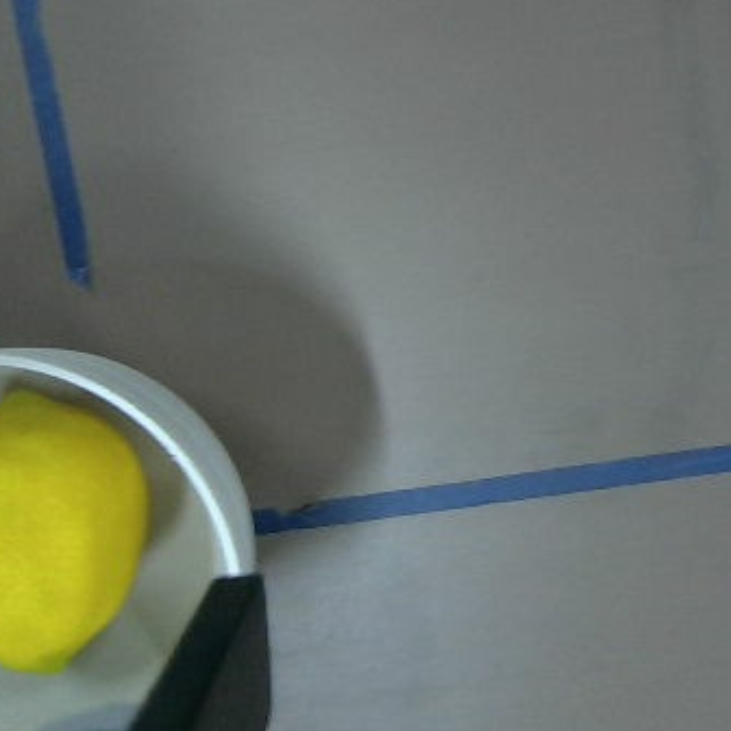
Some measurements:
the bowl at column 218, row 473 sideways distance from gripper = left: 10 centimeters
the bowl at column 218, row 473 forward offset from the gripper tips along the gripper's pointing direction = 15 centimeters
